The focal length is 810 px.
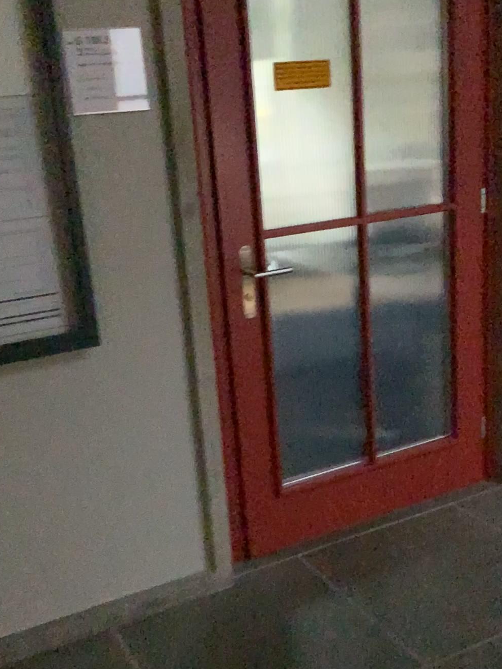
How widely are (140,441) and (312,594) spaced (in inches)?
28.8

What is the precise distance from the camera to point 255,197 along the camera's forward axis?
2.54 meters

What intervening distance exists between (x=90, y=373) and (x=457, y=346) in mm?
1416

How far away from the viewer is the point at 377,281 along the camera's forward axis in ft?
13.0

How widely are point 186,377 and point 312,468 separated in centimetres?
69

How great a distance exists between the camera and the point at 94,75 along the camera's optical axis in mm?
2122

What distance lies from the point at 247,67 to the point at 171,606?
65.4 inches

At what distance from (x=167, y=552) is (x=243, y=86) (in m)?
1.45

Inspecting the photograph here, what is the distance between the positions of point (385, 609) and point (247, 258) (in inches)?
45.4

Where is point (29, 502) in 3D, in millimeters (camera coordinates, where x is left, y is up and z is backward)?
(631, -481, -2302)

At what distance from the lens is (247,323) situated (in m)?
2.58

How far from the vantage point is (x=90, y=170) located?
217 centimetres

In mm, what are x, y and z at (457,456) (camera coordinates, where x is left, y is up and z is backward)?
(-795, -472, -3117)

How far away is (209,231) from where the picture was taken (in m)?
2.39

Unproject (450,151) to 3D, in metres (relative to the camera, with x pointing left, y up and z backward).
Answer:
(-0.71, 0.66, -2.92)

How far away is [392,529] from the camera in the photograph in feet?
9.49

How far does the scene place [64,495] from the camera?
2.35 metres

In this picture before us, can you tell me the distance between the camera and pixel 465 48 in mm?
2803
